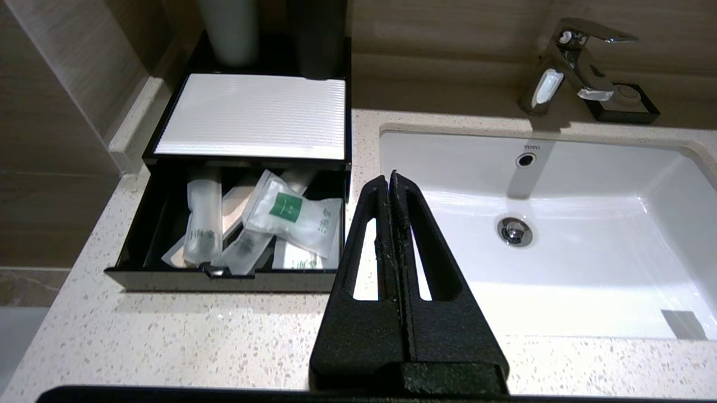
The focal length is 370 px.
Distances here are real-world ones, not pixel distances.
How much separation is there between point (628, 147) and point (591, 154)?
0.176 ft

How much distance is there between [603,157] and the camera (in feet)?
1.874

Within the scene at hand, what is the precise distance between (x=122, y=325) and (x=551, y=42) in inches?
24.02

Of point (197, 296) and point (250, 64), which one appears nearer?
point (197, 296)

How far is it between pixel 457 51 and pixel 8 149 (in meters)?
0.599

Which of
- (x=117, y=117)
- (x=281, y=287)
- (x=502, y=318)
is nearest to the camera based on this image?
(x=281, y=287)

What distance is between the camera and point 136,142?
42.6cm

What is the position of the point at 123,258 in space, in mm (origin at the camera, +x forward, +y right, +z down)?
(319, -209, 44)

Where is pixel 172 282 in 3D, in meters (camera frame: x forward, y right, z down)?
(0.328, -0.169, 0.067)

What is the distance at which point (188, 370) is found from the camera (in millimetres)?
312

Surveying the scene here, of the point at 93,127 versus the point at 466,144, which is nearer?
the point at 93,127

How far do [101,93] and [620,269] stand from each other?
0.744 metres

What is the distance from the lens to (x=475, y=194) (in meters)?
0.631

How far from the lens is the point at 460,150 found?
560 mm

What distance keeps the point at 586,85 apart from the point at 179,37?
0.563 meters

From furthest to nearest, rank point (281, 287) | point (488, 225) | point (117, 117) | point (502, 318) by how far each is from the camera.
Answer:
point (488, 225)
point (502, 318)
point (117, 117)
point (281, 287)

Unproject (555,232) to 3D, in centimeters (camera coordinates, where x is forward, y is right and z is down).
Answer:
(61.3, 33.4, 4.0)

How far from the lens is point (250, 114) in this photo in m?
0.417

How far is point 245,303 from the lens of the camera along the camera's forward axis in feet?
1.153

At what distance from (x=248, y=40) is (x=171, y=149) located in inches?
7.06

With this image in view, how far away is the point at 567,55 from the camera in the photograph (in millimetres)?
485

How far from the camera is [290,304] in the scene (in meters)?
0.354
